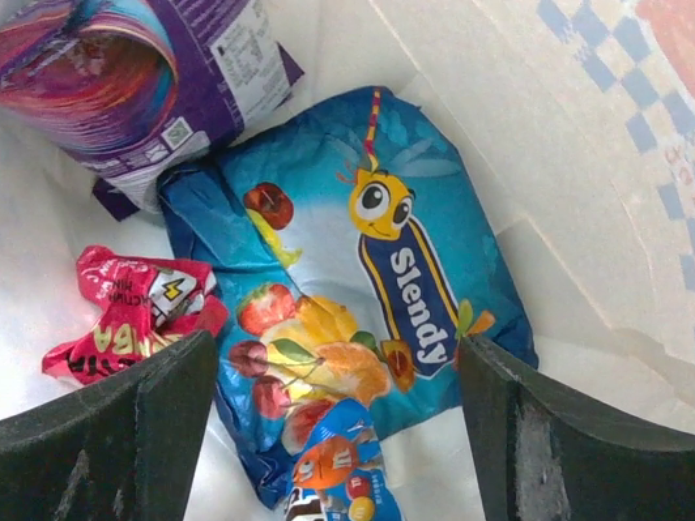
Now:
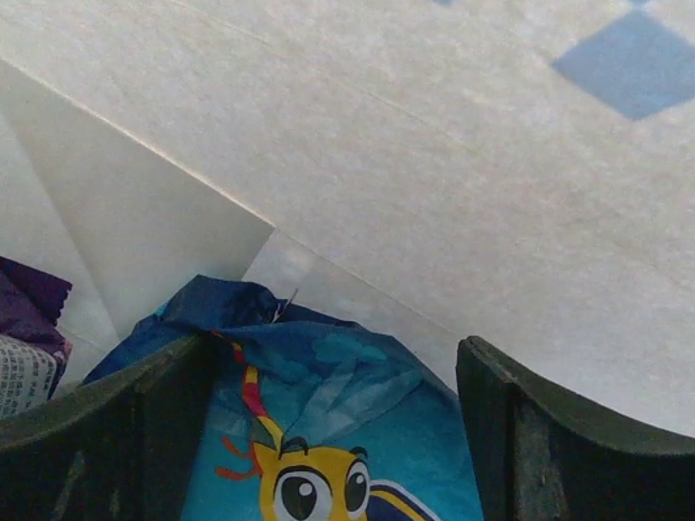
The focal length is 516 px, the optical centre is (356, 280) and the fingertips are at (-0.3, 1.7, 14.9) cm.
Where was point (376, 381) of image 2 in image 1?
[437, 158]
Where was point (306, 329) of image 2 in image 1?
[416, 116]
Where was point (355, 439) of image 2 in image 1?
[413, 183]
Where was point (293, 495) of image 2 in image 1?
[370, 195]
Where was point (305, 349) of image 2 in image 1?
[411, 122]
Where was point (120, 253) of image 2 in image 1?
[332, 59]
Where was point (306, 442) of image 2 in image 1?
[388, 172]
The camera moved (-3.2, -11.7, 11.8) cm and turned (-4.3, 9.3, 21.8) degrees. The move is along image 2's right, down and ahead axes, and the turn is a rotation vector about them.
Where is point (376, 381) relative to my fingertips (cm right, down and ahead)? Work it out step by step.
In image 1: (437, 158)
Lens distortion: small
Corrected for the turn = (437, 158) rotated by (4.3, -9.3, -21.8) degrees = (296, 112)
Parallax in y = 112 - 381 = -269 px
Pixels from centre = 112 - 280 = -168 px
Depth = (focal length · move down - pixels from centre · move ahead) / parallax = (516 · (-11.7) - (-168) · 11.8) / (-269) = (-6037.2 - (-1982.4)) / (-269) = -4054.8 / (-269) = 15.1 cm
Right of the camera = (x - centre x) · depth / focal length = (376 - 356) · 15.1 / 516 = 0.6 cm
Down from the camera = (y - centre y) · depth / focal length = (381 - 280) · 15.1 / 516 = 3.0 cm
From the fingertips = (right, down, depth) - fingertips = (0.6, 3.0, 15.1) - (-0.3, 1.7, 14.9) = (0.9, 1.3, 0.2) cm
Between the fingers? yes
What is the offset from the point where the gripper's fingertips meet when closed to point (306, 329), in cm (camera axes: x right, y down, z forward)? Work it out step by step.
In image 1: (416, 116)
Lens distortion: small
Corrected for the turn = (416, 116) rotated by (4.3, -9.3, -21.8) degrees = (260, 77)
Parallax in y = 77 - 329 = -252 px
Pixels from centre = 77 - 280 = -203 px
Depth = (focal length · move down - pixels from centre · move ahead) / parallax = (516 · (-11.7) - (-203) · 11.8) / (-252) = (-6037.2 - (-2395.4)) / (-252) = -3641.8 / (-252) = 14.5 cm
Right of the camera = (x - centre x) · depth / focal length = (306 - 356) · 14.5 / 516 = -1.4 cm
Down from the camera = (y - centre y) · depth / focal length = (329 - 280) · 14.5 / 516 = 1.4 cm
From the fingertips = (right, down, depth) - fingertips = (-1.4, 1.4, 14.5) - (-0.3, 1.7, 14.9) = (-1.1, -0.3, -0.4) cm
Between the fingers? yes
